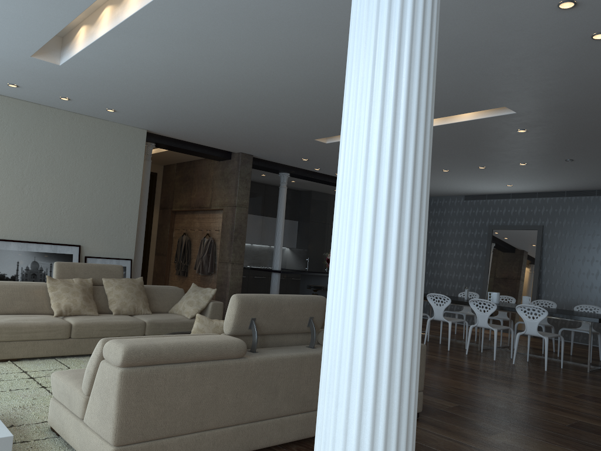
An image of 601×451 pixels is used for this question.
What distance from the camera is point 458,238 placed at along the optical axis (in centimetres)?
1224

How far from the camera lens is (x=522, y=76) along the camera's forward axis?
15.4 ft

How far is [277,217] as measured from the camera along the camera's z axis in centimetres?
1046

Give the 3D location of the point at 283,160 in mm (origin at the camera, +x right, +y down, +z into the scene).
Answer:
(-310, -1214, 9653)

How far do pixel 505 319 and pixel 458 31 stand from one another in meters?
6.39

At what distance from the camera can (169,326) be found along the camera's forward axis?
19.4ft

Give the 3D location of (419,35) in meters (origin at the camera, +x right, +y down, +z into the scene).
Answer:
(0.21, -0.33, 0.91)

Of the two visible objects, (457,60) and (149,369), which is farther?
(457,60)

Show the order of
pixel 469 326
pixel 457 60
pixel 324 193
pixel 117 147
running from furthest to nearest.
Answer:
pixel 324 193
pixel 469 326
pixel 117 147
pixel 457 60

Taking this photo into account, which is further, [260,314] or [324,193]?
[324,193]

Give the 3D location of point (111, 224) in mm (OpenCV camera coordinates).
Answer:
(-2799, -22, 7719)

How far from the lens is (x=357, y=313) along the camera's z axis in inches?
34.6

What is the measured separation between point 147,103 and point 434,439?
16.7 feet

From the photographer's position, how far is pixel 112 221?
7725mm

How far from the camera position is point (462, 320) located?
8.10m

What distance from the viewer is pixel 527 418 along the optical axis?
4400 millimetres

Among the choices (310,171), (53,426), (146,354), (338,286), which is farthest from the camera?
(310,171)

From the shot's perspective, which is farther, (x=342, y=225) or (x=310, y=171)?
(x=310, y=171)

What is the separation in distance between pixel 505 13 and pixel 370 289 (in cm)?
341

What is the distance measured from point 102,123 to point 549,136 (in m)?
6.16

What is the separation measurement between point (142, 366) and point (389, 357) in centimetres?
206

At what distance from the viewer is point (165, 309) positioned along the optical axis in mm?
6461

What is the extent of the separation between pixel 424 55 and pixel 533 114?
18.0 feet
